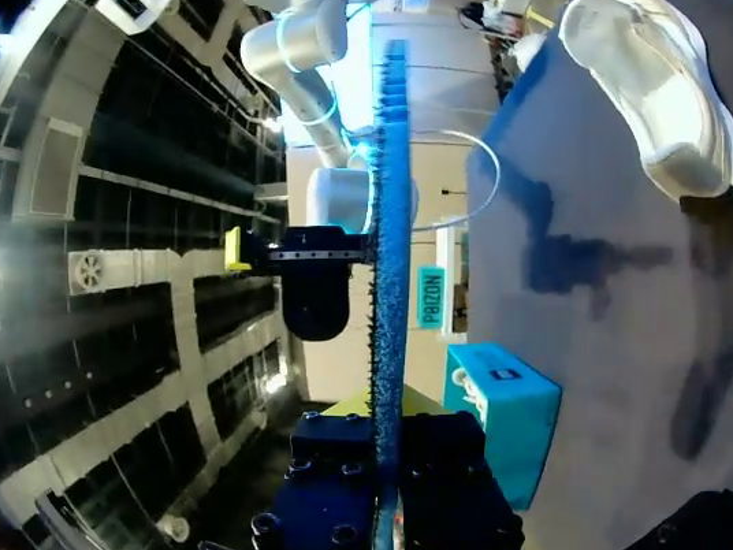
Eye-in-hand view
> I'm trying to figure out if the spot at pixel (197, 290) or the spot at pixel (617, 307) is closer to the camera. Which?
The spot at pixel (617, 307)
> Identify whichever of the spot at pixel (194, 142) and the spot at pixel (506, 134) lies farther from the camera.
The spot at pixel (194, 142)
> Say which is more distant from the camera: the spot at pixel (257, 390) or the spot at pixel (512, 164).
The spot at pixel (257, 390)
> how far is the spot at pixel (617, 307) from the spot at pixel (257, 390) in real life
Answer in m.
About 7.94 m
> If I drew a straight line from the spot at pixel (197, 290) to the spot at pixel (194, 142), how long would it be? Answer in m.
About 2.98 m
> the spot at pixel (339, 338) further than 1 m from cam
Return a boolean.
True
